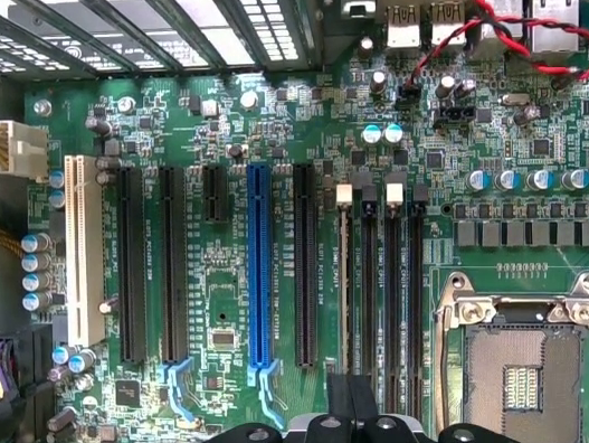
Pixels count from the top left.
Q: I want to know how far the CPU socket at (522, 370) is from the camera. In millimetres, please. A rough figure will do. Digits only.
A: 188
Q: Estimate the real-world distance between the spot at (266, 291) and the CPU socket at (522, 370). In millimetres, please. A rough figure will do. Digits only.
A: 119
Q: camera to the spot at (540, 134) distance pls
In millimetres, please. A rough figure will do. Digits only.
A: 187
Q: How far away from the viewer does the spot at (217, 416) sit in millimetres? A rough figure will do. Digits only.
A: 207
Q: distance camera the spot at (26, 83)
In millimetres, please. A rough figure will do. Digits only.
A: 216
